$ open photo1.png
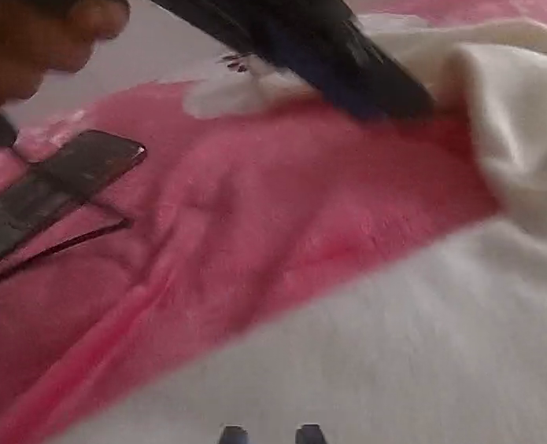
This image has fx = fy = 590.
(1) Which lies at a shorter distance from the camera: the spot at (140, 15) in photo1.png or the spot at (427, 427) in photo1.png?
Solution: the spot at (427, 427) in photo1.png
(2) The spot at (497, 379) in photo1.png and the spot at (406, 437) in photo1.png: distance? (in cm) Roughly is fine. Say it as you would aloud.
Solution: five centimetres
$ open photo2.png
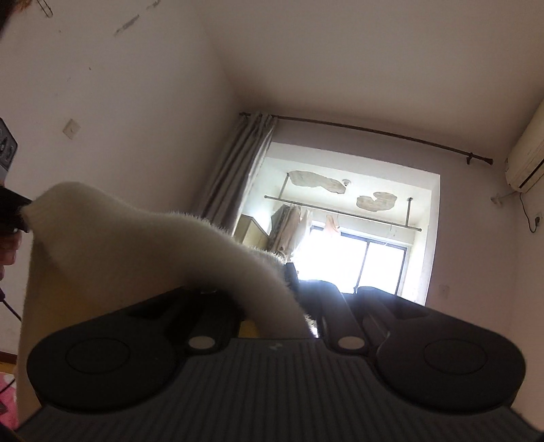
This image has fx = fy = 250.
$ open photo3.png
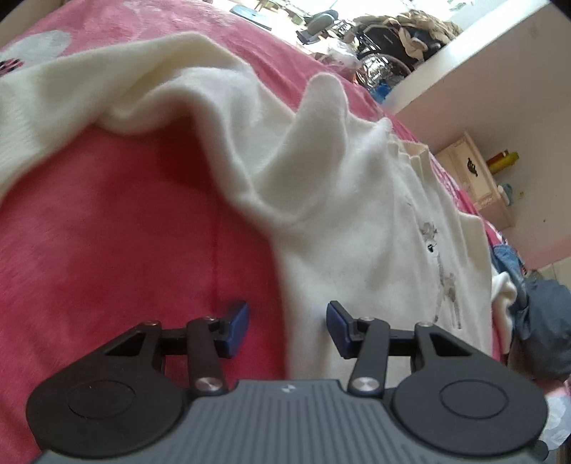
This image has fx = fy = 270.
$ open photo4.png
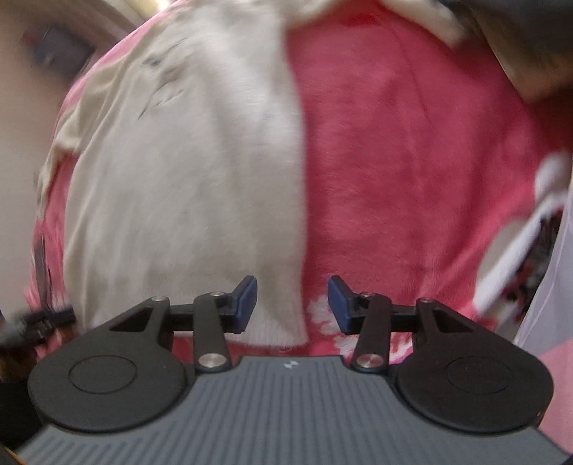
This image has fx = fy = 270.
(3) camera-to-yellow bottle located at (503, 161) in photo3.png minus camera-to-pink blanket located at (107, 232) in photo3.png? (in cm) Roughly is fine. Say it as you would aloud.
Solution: one hundred eight centimetres
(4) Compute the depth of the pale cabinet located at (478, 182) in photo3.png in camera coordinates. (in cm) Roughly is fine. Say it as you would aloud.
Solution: one hundred twenty-one centimetres
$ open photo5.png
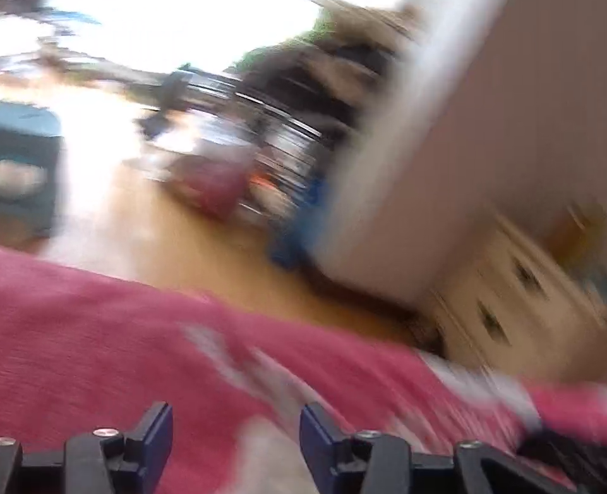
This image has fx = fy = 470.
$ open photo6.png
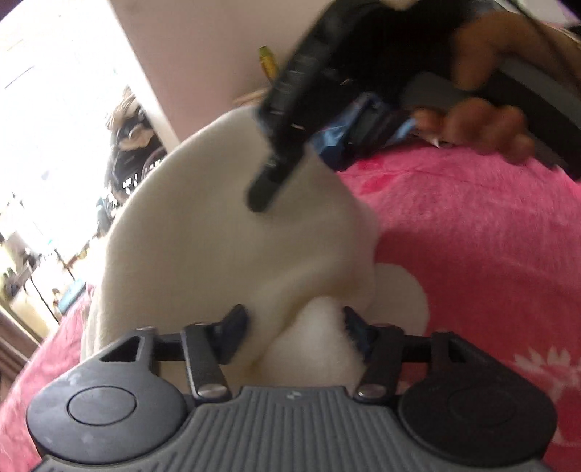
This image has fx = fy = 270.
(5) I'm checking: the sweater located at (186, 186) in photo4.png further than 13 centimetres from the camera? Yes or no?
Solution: yes
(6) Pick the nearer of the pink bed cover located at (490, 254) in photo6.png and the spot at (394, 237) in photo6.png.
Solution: the pink bed cover located at (490, 254) in photo6.png
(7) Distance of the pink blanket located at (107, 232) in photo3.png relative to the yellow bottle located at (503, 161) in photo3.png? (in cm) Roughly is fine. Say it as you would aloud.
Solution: one hundred eighty-eight centimetres
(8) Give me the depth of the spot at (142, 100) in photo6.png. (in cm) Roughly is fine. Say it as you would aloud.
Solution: one hundred twenty-six centimetres
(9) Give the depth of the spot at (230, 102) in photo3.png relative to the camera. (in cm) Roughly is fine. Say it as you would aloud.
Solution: sixteen centimetres
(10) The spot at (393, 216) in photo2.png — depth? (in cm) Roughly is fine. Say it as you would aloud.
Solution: two hundred eighty-nine centimetres
